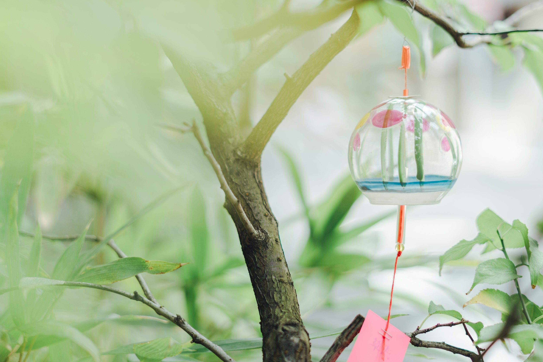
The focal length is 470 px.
Edge to edge, the clear glass dome spans 8.1 cm.
The orange string hanger sits 39.0 cm from the camera.
Taking its longest dimension, the red hanging string measures about 7.7 cm.
The distance between the lens and the clear glass dome is 35.0 cm.
